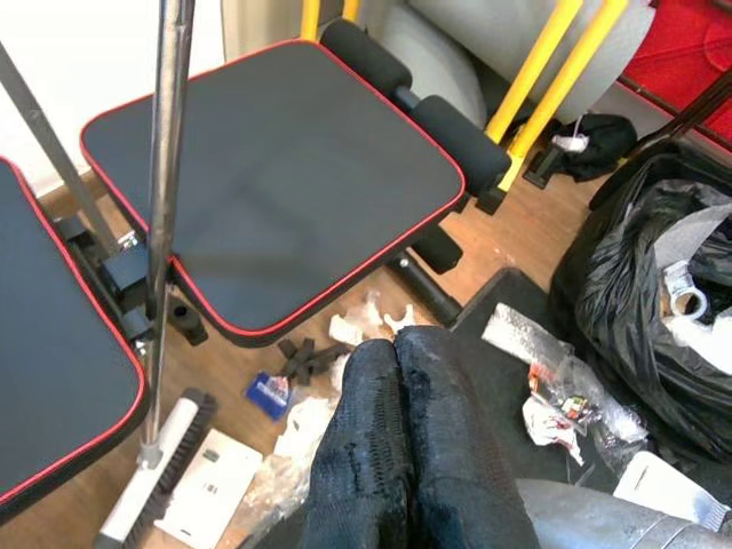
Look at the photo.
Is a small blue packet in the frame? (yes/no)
yes

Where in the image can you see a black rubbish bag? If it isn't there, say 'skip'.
(657, 296)

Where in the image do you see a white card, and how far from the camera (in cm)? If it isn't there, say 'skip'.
(212, 486), 64.9cm

